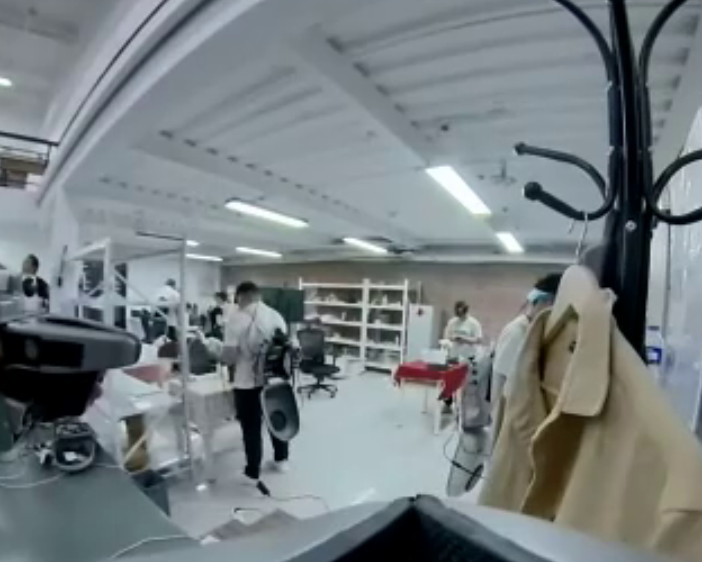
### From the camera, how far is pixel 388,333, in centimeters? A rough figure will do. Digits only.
511

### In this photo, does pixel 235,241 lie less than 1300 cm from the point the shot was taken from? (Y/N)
Y.

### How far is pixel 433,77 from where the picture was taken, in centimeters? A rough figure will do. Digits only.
189

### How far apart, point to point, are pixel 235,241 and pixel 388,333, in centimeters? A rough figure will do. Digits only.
285

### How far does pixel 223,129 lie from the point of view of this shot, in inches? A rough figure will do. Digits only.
111

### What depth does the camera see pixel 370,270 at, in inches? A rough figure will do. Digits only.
210

